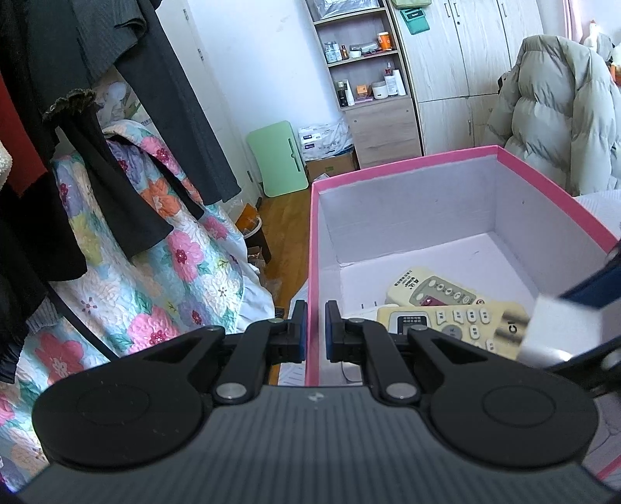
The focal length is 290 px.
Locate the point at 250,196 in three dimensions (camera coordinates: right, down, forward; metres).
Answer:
(-0.513, -0.358, 2.294)

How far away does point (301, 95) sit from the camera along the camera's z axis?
6.497 ft

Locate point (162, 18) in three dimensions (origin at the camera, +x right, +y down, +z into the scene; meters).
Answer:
(-0.977, -1.433, 1.253)

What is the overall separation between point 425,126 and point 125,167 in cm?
173.3

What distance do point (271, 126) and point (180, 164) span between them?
4.978ft

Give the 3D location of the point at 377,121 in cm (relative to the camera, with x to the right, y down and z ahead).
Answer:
(41.9, -78.7, 176.7)

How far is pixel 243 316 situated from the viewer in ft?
3.31

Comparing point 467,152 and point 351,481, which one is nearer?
point 351,481

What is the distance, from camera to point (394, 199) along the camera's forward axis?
28.8 cm

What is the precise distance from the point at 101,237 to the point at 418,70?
183.5 cm

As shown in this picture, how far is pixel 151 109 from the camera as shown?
0.67m

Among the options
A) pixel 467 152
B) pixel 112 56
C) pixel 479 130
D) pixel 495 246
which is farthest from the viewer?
pixel 479 130

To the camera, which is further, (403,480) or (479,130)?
(479,130)

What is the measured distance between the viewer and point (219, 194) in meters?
0.79

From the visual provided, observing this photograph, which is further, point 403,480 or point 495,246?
point 495,246

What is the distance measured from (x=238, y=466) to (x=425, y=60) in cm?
196.6

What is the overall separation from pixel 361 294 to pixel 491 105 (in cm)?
195.6

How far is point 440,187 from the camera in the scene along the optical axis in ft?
0.91

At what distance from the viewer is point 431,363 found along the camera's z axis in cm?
6.9

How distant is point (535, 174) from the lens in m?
0.19

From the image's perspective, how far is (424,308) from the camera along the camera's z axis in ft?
0.67

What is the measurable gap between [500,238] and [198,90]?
2.00 metres

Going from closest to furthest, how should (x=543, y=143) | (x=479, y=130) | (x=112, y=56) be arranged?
(x=112, y=56) < (x=543, y=143) < (x=479, y=130)
